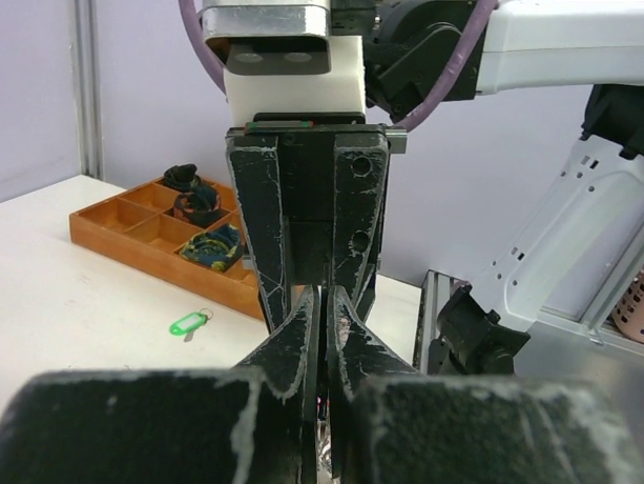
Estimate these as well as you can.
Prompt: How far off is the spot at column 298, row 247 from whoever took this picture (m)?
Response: approx. 0.197 m

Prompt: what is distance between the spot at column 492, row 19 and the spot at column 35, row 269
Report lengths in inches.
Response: approx. 24.0 in

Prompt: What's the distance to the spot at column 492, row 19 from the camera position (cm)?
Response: approx. 24.0 cm

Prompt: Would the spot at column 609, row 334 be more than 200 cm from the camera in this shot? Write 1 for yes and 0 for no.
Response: 0

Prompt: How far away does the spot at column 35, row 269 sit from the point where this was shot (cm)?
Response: approx. 55.8 cm

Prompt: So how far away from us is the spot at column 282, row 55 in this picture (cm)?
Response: approx. 14.5 cm

